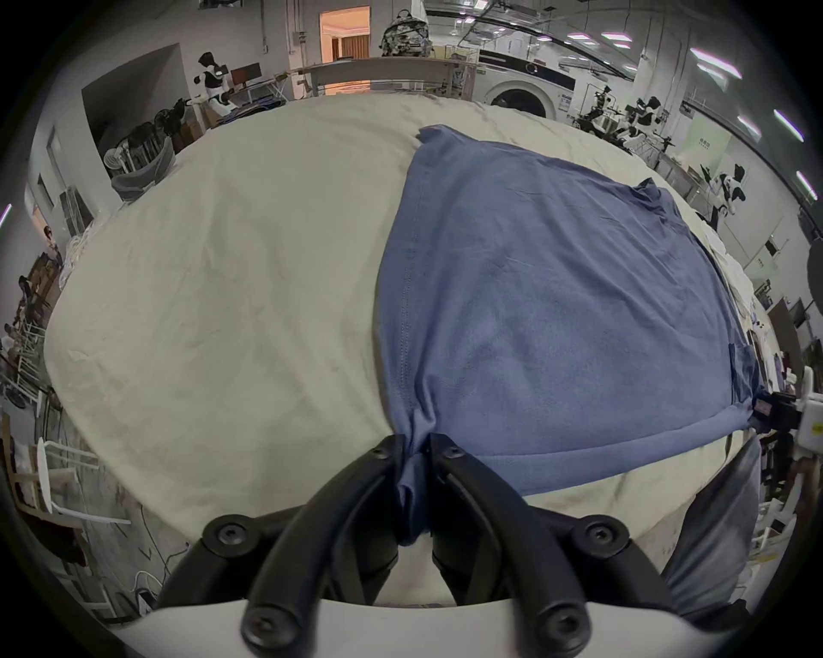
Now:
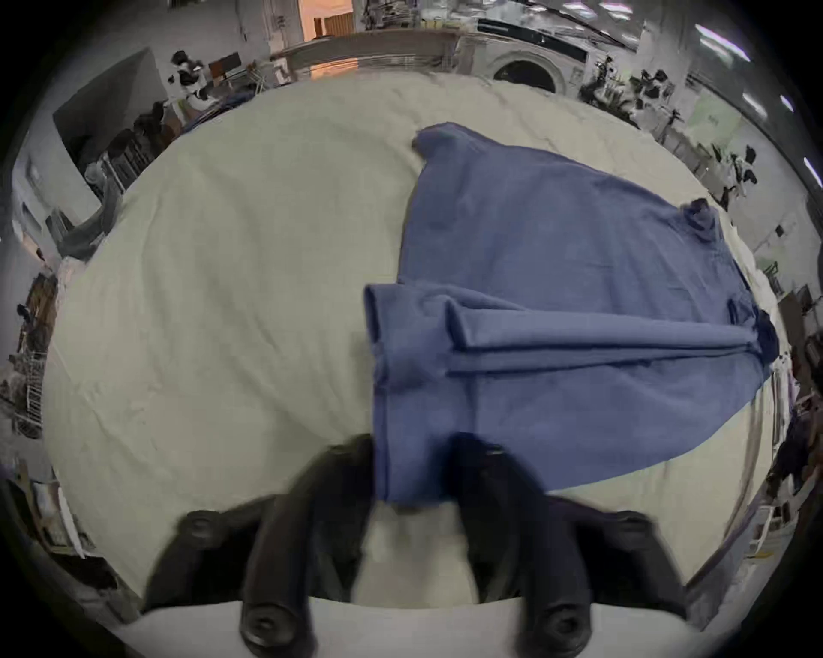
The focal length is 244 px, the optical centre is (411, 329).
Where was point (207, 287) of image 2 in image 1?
[282, 189]
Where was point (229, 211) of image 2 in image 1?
[296, 157]
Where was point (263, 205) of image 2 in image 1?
[325, 155]
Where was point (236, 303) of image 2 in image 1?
[309, 193]
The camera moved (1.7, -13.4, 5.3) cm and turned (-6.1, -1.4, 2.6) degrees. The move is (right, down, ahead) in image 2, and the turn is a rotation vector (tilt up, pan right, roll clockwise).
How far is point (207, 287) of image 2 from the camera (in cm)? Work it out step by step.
Same point in image 1: (282, 189)
Lens distortion: too large to triangulate
Estimated depth ≈ 14.4 cm
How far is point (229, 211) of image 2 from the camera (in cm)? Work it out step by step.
Same point in image 1: (296, 157)
Lens distortion: too large to triangulate
Estimated depth ≈ 17.4 cm
